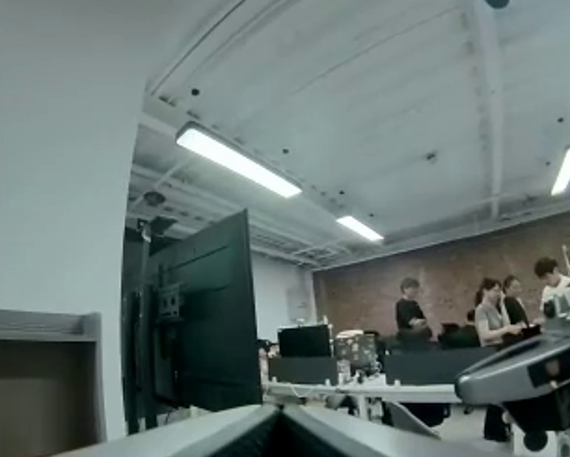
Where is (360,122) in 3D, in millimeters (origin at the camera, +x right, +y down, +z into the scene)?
(663, -949, 2434)

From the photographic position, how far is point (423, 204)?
4088mm

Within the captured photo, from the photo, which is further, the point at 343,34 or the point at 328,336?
the point at 328,336

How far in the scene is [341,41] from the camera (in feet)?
5.547

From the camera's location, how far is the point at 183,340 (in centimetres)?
106.2

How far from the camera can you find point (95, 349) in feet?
1.581

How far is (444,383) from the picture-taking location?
1.636 m

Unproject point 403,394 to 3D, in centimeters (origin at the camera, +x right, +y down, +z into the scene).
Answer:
(87.9, 118.1, 174.0)

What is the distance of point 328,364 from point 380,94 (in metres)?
2.315

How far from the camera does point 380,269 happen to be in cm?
496.5

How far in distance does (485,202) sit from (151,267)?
4.539 metres

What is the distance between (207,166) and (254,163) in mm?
802

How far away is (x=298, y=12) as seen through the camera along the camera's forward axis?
1.482 meters

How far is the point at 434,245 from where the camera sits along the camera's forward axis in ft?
15.275

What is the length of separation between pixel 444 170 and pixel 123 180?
11.412ft

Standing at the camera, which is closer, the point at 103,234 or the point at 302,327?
the point at 103,234

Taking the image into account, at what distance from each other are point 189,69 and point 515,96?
265.1 cm

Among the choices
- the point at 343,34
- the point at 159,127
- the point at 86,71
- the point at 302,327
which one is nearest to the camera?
the point at 86,71

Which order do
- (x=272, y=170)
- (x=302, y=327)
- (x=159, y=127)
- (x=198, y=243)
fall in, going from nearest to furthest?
(x=198, y=243) → (x=159, y=127) → (x=272, y=170) → (x=302, y=327)

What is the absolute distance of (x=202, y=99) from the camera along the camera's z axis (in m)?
2.036

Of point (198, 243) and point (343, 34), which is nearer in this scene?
point (198, 243)

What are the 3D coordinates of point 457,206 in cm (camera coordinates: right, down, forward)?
(274.4, -42.0, 416.5)

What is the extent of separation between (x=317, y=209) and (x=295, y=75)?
191.2 cm
